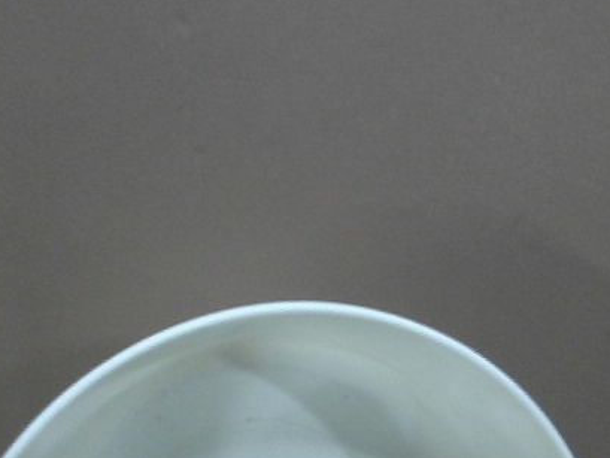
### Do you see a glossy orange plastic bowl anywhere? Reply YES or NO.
NO

### Please tell me the depth of pixel (446, 287) as seen from the camera.
17.3 centimetres

### How much distance separates the camera from the bowl at (88, 411)?
15.1 centimetres

### What's the z-distance of pixel (109, 164) from the camera?
15.7 centimetres

